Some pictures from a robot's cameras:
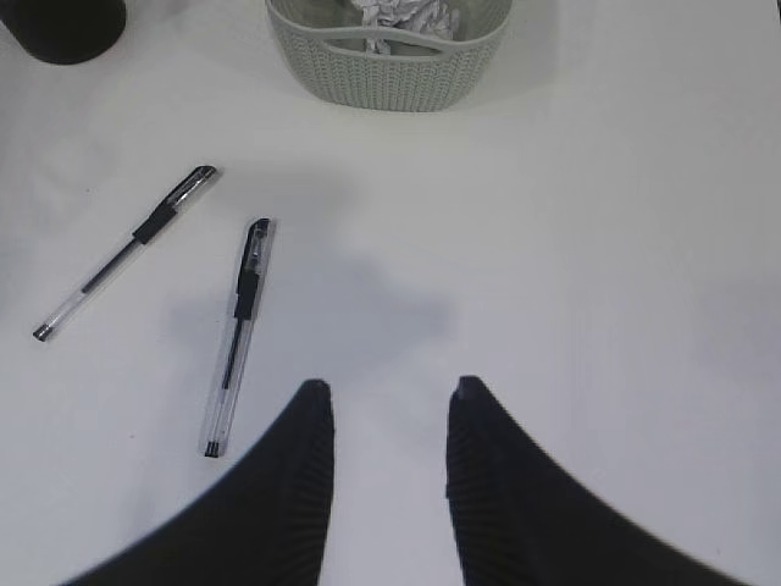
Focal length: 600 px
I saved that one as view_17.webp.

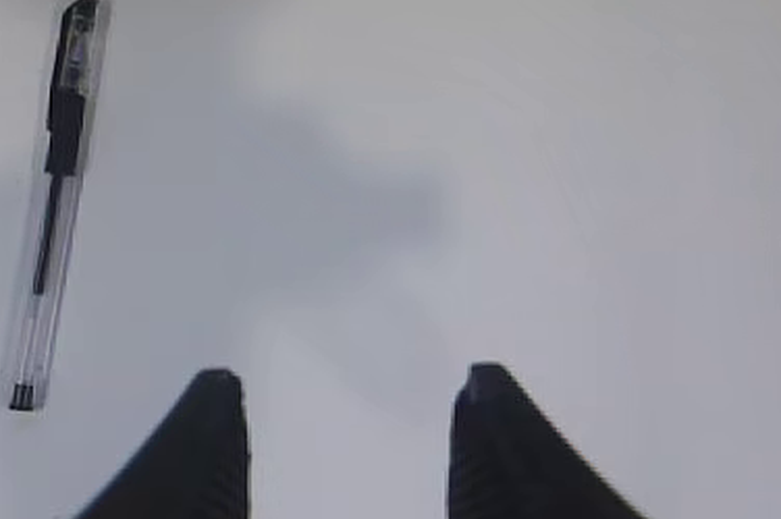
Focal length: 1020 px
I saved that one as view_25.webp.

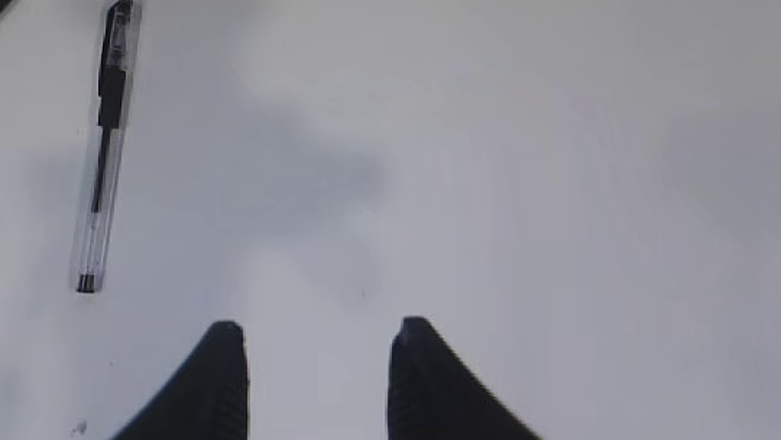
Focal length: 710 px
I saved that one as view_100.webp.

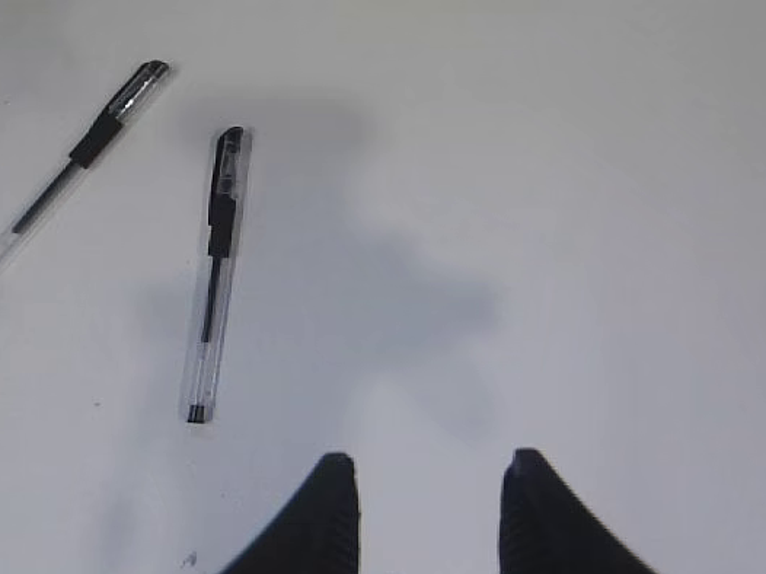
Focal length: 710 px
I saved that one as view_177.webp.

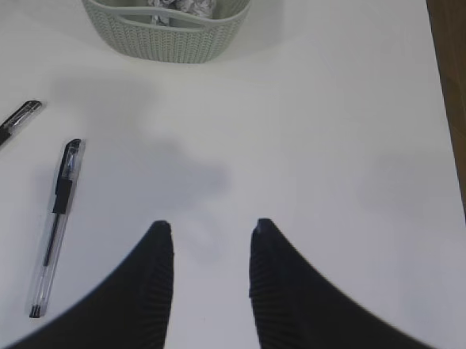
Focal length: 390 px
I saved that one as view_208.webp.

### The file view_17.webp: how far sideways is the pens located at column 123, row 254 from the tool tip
Left: 16.3 centimetres

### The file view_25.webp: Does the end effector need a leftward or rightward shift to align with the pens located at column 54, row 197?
Left

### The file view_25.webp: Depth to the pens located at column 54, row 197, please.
36.4 centimetres

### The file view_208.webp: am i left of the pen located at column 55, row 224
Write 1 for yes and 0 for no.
0

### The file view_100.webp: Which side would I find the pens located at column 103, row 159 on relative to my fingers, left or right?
Left

